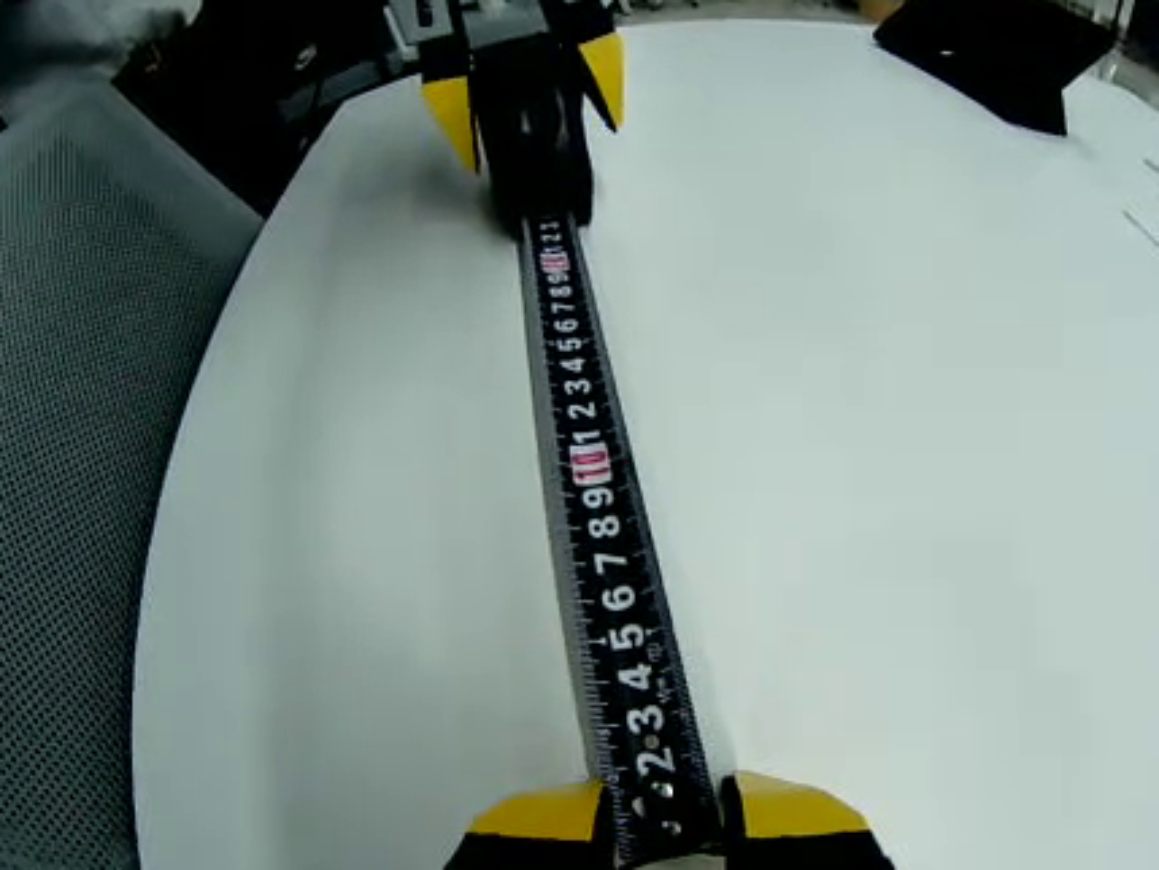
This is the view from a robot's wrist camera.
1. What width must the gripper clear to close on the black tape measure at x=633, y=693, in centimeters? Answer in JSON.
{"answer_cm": 2.6}
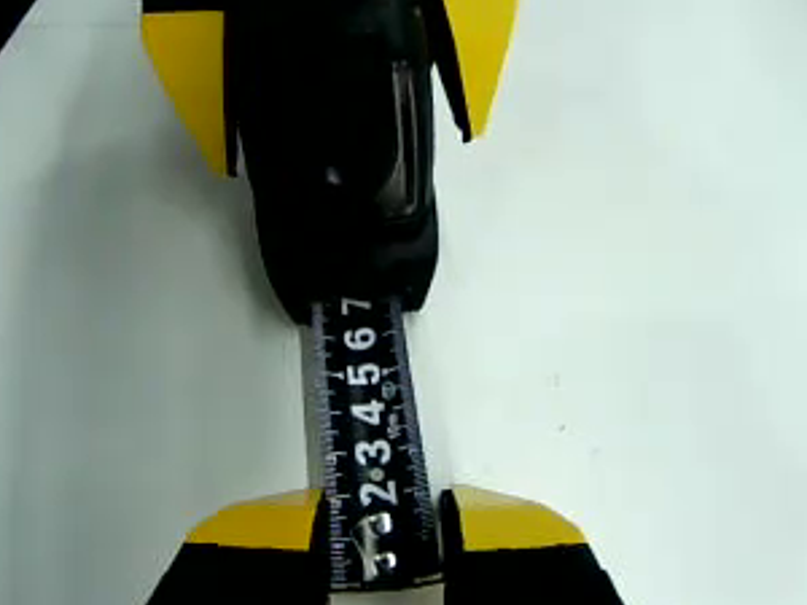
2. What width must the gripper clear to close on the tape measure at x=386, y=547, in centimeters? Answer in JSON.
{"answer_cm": 2.3}
